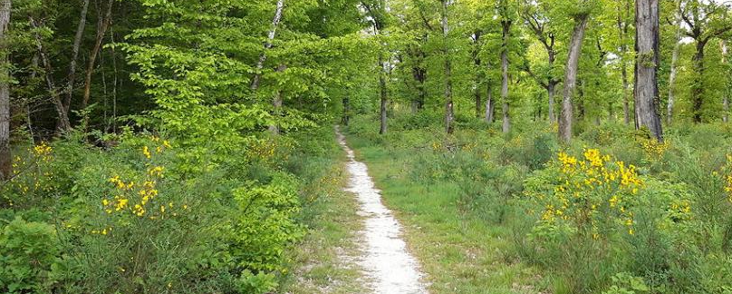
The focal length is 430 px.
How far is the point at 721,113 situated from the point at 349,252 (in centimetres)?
2644

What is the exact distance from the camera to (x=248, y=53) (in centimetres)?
972

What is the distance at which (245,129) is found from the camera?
958 cm

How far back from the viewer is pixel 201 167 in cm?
659

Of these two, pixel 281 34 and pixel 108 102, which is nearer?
pixel 281 34

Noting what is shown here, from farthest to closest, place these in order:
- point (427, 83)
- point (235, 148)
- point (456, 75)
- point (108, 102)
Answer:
point (427, 83), point (456, 75), point (108, 102), point (235, 148)

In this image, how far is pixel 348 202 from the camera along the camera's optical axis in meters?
11.2

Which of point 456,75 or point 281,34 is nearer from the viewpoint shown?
point 281,34

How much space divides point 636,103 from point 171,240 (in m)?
12.5

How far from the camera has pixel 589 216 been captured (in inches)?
237

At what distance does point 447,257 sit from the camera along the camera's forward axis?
22.7 feet

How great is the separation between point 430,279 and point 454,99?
89.1ft

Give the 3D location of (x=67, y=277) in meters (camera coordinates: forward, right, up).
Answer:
(3.90, -2.64, -1.15)

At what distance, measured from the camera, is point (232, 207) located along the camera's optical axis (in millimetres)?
6084

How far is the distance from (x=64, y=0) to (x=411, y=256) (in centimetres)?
1636

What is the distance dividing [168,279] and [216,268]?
2.92 feet

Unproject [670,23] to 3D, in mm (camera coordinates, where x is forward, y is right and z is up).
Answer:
(24075, 17165, 6959)

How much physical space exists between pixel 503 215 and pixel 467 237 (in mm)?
1197

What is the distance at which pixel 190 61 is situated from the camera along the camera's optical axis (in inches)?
312

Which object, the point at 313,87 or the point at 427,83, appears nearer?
the point at 313,87

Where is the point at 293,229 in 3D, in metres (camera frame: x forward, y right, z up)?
(6.23, -1.02, -1.17)

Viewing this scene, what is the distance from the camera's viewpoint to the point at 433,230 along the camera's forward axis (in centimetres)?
853

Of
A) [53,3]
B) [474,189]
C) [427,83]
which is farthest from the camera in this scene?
[427,83]
